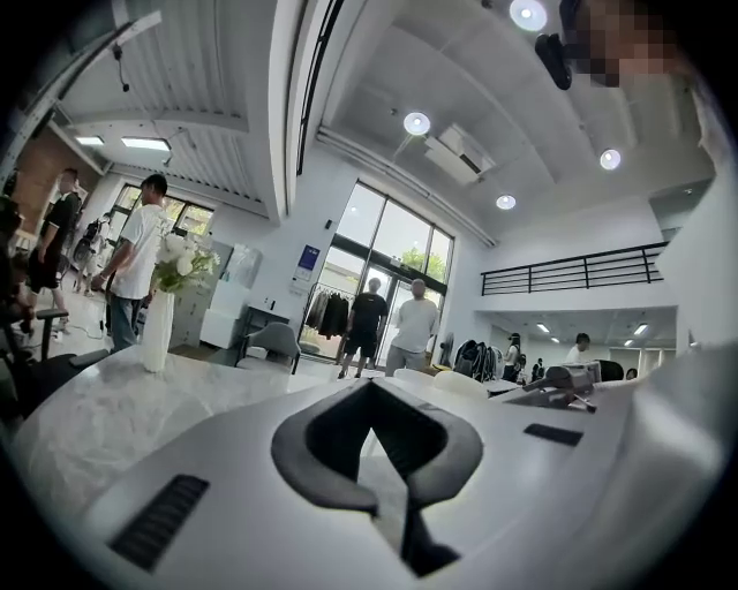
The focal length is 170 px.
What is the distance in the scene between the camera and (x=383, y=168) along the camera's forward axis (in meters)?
3.78

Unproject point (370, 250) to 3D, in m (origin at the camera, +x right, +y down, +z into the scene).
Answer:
(0.045, -1.075, 4.127)

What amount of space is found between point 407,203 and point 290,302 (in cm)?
403.8

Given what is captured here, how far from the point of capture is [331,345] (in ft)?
12.27

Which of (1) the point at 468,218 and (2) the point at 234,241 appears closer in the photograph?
(2) the point at 234,241

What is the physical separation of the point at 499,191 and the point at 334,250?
5.30 metres

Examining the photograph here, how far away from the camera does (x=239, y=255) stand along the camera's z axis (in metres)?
2.54

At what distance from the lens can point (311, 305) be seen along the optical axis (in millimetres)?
3305

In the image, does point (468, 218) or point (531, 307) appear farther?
point (468, 218)

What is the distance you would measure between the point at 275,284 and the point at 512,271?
6.35m

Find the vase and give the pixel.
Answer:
(158,327)

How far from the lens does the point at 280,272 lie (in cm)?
309.4

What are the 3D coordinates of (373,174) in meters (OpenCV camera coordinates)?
(0.109, -3.140, 4.010)

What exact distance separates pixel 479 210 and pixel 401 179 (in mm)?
3263

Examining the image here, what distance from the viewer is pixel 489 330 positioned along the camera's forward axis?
5.39 metres

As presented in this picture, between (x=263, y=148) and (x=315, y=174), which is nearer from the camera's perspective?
(x=263, y=148)

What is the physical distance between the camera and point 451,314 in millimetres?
4663

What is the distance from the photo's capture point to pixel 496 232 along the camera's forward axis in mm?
5236
